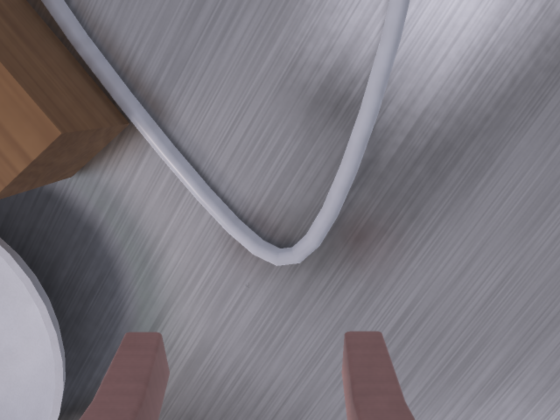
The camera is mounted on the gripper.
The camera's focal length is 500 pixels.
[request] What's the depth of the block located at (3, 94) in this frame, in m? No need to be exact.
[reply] 0.14 meters
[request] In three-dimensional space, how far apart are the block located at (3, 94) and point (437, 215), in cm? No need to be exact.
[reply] 14 centimeters
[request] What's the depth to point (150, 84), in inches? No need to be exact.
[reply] 7 inches
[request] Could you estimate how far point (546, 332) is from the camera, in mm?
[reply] 180 millimeters
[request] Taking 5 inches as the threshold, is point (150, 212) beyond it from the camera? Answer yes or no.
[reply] Yes
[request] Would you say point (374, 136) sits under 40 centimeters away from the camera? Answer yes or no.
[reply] Yes
